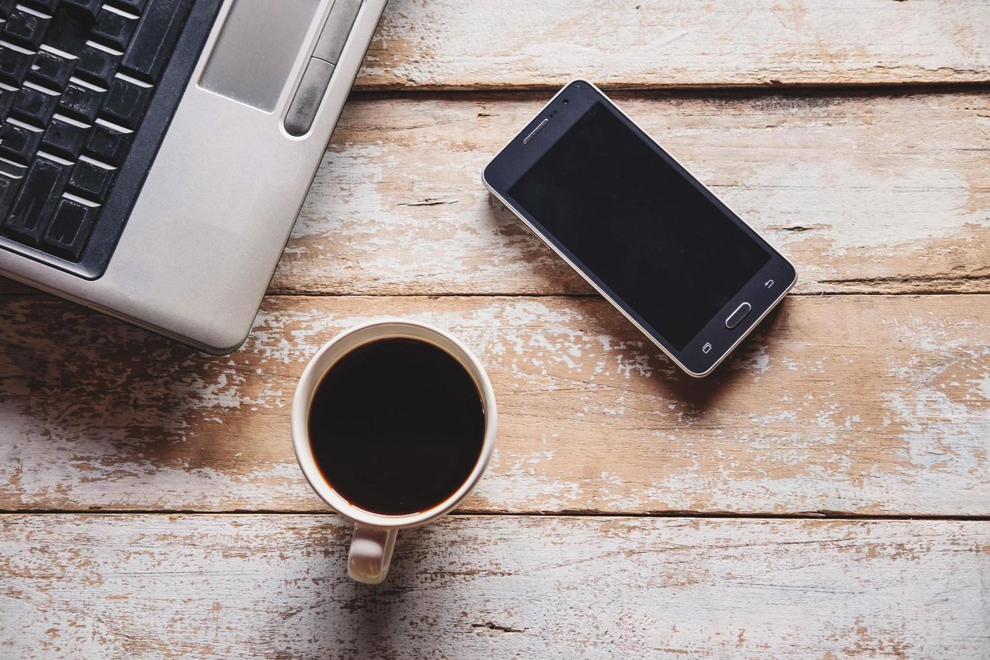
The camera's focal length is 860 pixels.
Q: Tell me: the white ceramic mug at 371,522 or the smartphone at 640,229, which is nearer the camera?
A: the white ceramic mug
Q: What's the depth to the point at 271,128? Roughly is fine.
A: 37 centimeters
Q: Can you tell how far the mug handle at 370,553 is from the camera? Roughly is fine.
A: 33 centimeters
Q: Checking: how far is the black coffee at 396,426 from my camera right now? Roughly is fine.
A: 36 centimeters
Q: Please tell me the depth of the point at 905,378 as seen from the camera. Roughly is fine.
A: 40 centimeters
Q: Checking: how far is the point at 489,320 from my camera right now? Roughly is fine.
A: 41 centimeters
Q: How far away from the viewer does the point at 473,176 sit? Roughly is fine.
A: 41 centimeters
